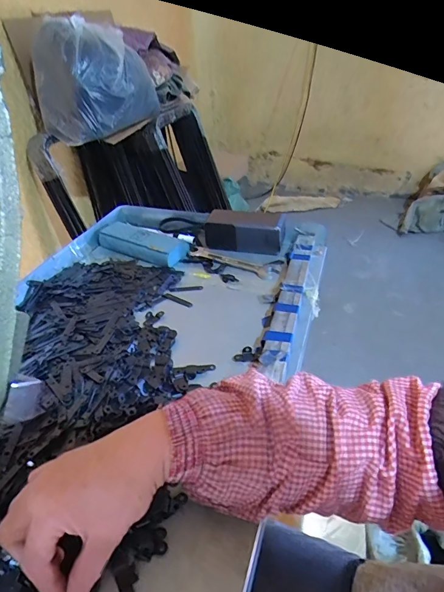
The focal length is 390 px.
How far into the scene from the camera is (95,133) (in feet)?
4.063

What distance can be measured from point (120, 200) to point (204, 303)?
4.016ft

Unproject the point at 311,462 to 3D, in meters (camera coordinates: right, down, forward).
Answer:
(0.071, 0.133, 0.314)

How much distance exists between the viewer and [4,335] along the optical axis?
0.183m

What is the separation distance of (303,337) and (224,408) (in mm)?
205

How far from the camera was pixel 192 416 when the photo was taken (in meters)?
0.302

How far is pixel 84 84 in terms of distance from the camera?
3.750 feet

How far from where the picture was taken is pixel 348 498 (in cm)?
32.9

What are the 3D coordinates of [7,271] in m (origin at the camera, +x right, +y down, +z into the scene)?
(-0.098, -0.011, 0.180)

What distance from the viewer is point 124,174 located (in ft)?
5.084

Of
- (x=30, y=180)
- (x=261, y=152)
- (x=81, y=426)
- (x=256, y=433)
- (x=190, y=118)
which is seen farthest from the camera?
(x=261, y=152)

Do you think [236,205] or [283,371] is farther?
[236,205]

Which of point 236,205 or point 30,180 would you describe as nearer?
point 30,180

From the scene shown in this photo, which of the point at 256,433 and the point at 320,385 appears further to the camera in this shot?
the point at 320,385

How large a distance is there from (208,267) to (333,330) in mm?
1211

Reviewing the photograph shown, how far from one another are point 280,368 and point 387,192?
2543 mm

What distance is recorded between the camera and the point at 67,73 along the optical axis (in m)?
1.133

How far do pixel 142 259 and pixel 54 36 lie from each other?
0.872m

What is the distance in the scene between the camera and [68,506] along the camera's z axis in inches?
10.22

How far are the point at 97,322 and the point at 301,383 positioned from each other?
0.291 metres

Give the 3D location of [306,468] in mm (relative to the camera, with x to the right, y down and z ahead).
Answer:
(67, 137, 313)

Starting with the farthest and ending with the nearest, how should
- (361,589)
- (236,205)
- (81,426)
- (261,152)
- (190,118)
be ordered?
1. (261,152)
2. (236,205)
3. (190,118)
4. (361,589)
5. (81,426)

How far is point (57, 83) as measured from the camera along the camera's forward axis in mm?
1166
